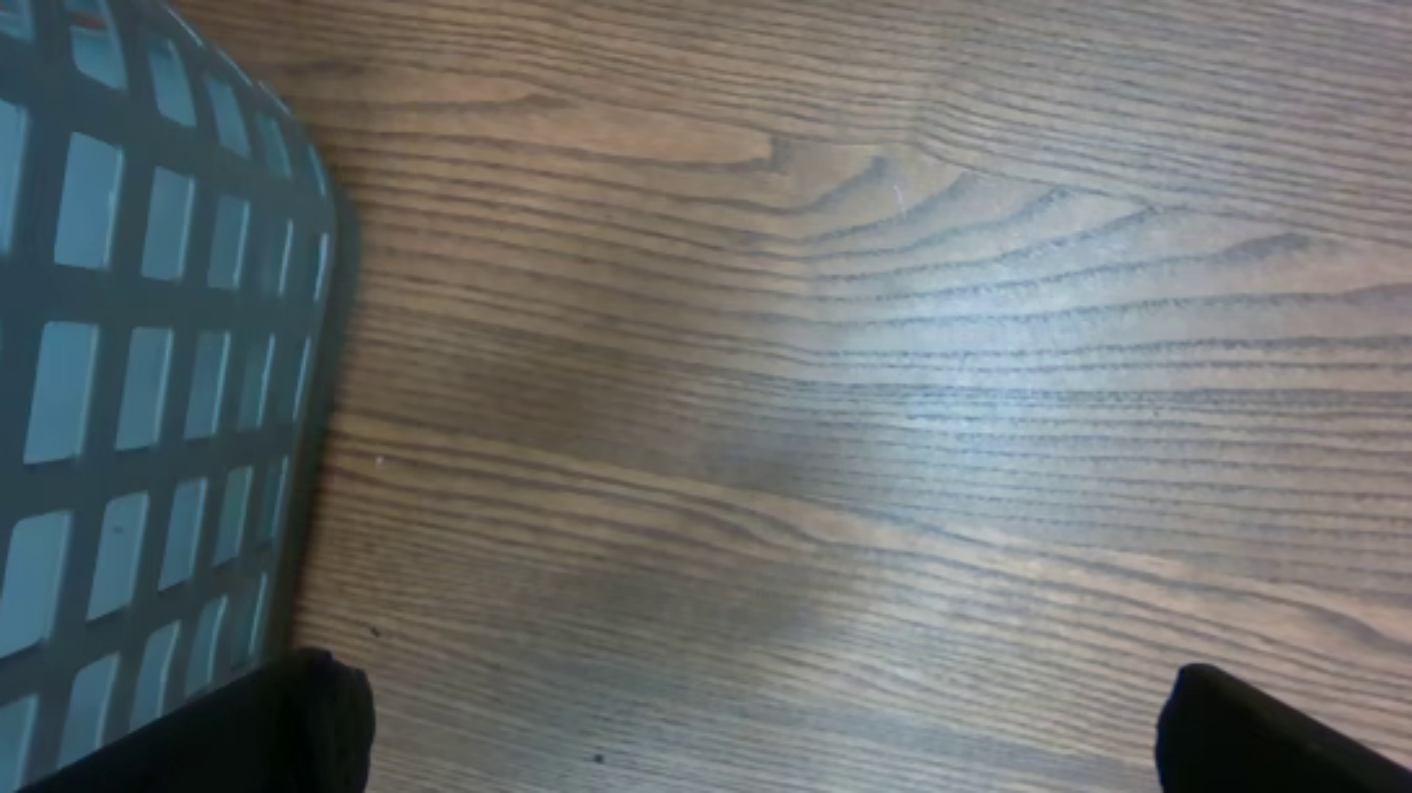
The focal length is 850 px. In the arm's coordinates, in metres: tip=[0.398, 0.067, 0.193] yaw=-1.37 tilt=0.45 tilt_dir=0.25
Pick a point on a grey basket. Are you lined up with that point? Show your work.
Grey basket: pixel (141, 244)
Spot straight below the gripper: (761, 499)
Error right in the picture ≈ -0.125 m
Error up in the picture ≈ 0.065 m
Picture right, in the arm's axes = (cos(yaw), sin(yaw)) = (cos(-1.37), sin(-1.37)) = (0.199, -0.980)
Picture up, in the arm's axes = (-sin(yaw), cos(yaw)) = (0.980, 0.199)
Move = error right · picture right + error up · picture up = -0.125 · (0.199, -0.980) + 0.065 · (0.980, 0.199) = (0.039, 0.135) m
Goal = tip + move = (0.398, 0.067) + (0.039, 0.135) = (0.437, 0.202) m
Length of the move = √(0.039² + 0.135²) = 0.141 m
Lined up (within 0.02 m)? 0.141 ≥ 0.02, so no
